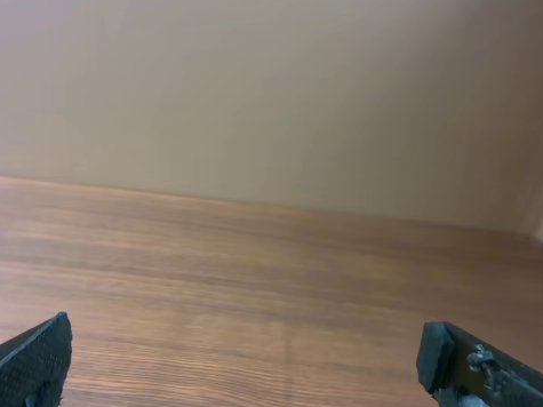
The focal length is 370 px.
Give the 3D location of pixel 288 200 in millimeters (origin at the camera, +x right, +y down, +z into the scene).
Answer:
(29, -5, 646)

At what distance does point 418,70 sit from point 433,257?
28.4 centimetres

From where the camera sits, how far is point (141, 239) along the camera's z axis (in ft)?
1.582

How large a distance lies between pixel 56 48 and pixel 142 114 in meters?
0.153

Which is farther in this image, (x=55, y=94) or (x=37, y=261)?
(x=55, y=94)

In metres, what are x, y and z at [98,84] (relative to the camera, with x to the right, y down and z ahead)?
(-0.265, -0.183, 0.552)

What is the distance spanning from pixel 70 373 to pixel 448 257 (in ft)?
1.678

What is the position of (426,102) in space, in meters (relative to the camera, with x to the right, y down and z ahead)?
(0.244, -0.159, 0.595)

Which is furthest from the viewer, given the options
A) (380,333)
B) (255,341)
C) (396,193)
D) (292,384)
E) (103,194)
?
(396,193)

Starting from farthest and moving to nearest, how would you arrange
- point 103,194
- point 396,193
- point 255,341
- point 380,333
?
point 396,193 → point 103,194 → point 380,333 → point 255,341

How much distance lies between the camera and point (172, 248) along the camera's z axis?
18.64 inches

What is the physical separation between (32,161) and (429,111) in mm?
652

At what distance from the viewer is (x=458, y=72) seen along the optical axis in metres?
0.581

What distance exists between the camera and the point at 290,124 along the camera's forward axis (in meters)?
0.595

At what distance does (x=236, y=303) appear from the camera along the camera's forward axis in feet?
1.298

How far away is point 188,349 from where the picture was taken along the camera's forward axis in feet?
1.083

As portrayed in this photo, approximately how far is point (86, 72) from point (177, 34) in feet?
0.499

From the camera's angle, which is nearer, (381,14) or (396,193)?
(381,14)

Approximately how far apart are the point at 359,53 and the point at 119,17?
0.355 m

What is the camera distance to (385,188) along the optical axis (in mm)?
649

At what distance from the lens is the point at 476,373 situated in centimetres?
7.8

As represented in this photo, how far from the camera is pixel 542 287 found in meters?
0.528

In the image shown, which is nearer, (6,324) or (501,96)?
(6,324)
